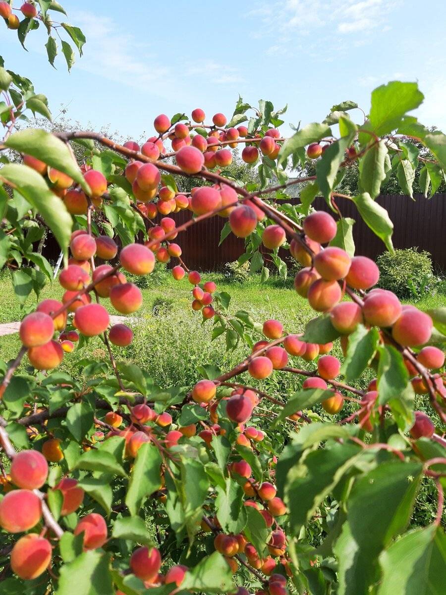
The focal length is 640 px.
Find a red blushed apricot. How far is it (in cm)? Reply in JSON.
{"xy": [31, 557], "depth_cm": 50.3}
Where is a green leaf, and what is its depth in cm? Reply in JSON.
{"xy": [383, 504], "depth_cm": 43.3}
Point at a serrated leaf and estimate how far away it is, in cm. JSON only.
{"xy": [375, 218], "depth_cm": 58.4}
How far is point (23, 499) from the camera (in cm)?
50.7
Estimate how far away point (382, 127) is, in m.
0.55
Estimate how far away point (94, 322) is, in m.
0.55
